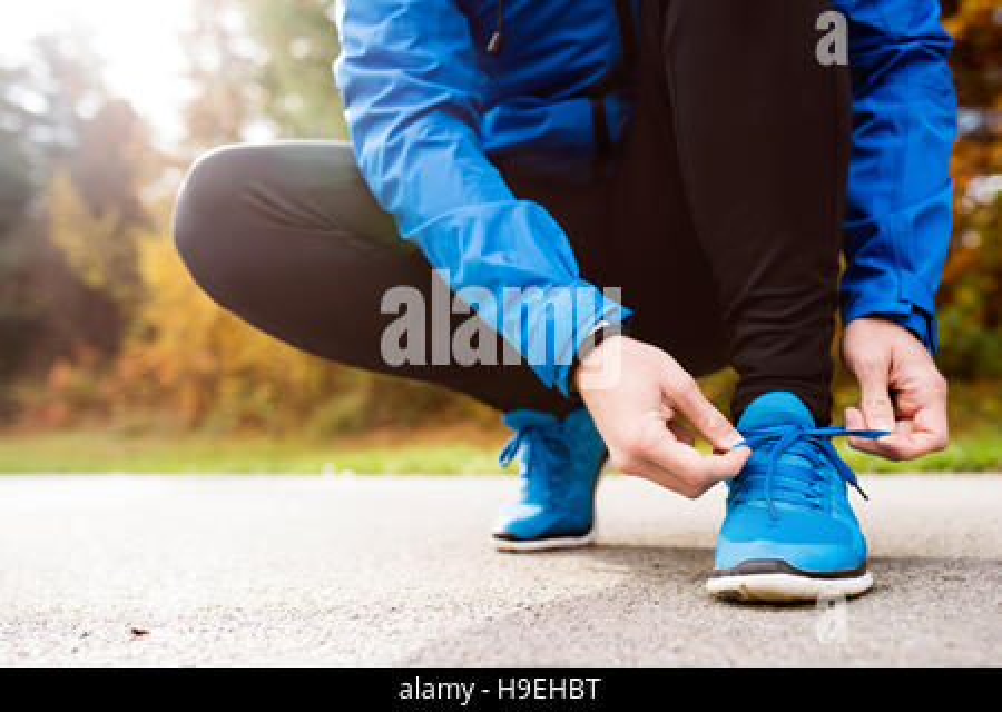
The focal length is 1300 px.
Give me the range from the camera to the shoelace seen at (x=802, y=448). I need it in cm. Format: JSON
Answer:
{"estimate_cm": 89.6}
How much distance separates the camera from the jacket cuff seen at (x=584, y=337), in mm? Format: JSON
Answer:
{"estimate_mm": 851}
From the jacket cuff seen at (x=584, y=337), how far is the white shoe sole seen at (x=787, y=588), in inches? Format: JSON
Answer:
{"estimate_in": 8.2}
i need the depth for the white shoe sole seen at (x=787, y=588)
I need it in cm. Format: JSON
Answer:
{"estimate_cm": 83.3}
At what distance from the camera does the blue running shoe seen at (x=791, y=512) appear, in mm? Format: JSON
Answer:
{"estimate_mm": 868}
